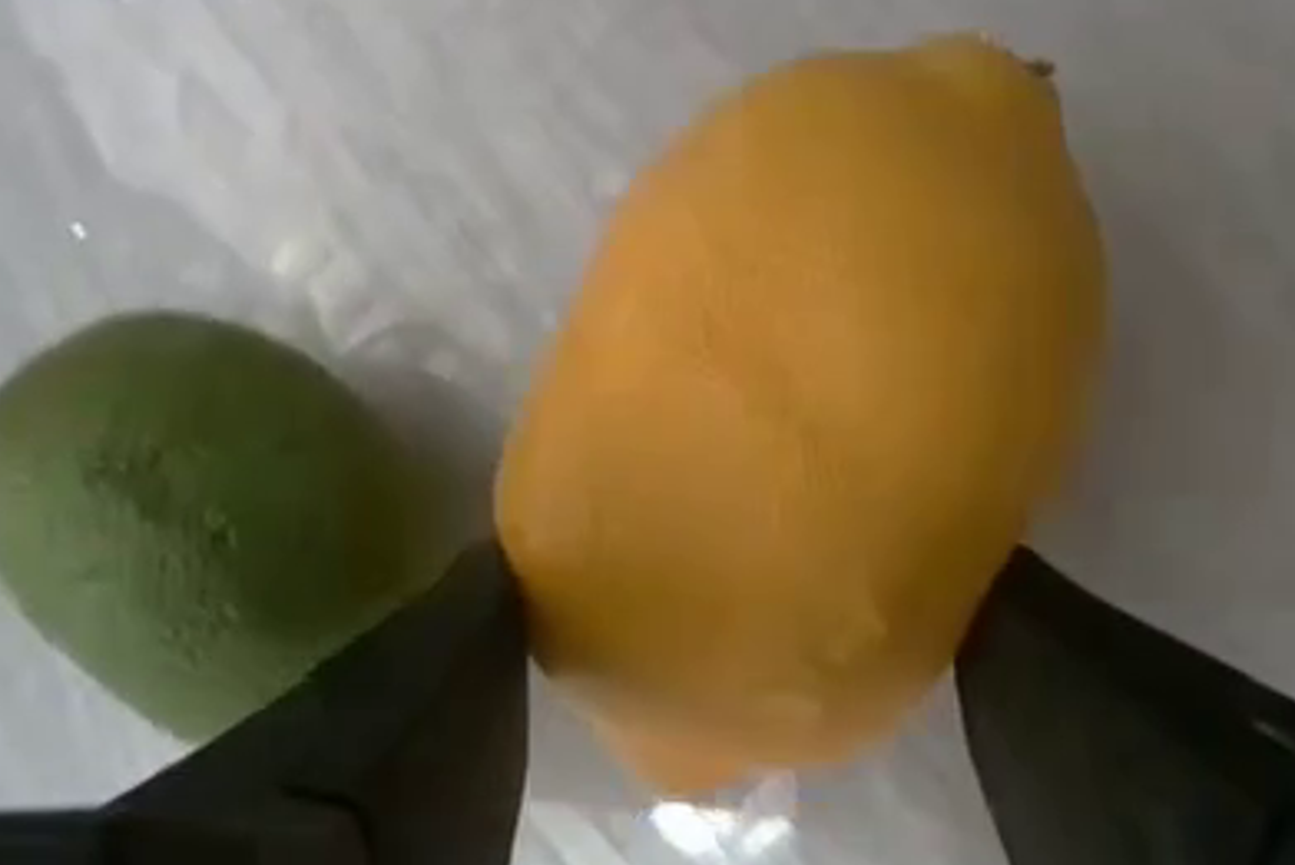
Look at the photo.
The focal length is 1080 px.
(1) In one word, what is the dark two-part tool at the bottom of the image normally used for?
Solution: Gripping
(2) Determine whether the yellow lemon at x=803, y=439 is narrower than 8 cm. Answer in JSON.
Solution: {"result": true}
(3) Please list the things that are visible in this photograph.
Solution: Lemon, lime, dark gripper jaws, white surface
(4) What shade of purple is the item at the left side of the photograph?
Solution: The item at the left side is not purple; it is green.
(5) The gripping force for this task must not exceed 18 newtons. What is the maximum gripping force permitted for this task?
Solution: The maximum permitted gripping force is 18 newtons.
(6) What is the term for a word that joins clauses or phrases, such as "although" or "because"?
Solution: Such a word is called a conjunction.
